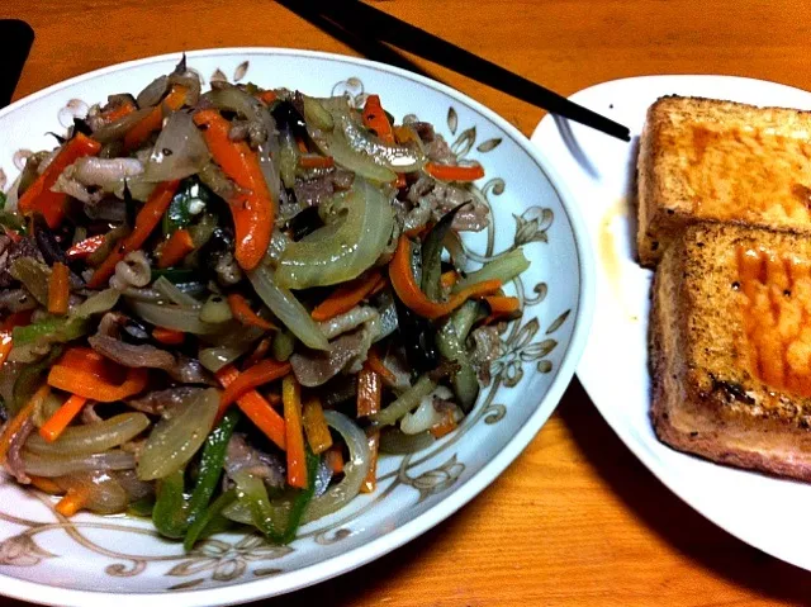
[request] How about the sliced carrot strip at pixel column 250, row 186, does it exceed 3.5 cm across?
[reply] nope
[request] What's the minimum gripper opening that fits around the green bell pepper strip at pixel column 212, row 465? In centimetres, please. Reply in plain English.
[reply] The green bell pepper strip at pixel column 212, row 465 has a width of 0.8 cm.
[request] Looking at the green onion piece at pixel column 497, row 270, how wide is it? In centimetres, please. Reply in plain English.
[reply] A grasp on the green onion piece at pixel column 497, row 270 requires a jaw opening of about 1.0 cm.
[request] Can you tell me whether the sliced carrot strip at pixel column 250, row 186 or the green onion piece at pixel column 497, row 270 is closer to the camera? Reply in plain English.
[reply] In this photo, of the sliced carrot strip at pixel column 250, row 186 and the green onion piece at pixel column 497, row 270, the one closer to the camera is the sliced carrot strip.
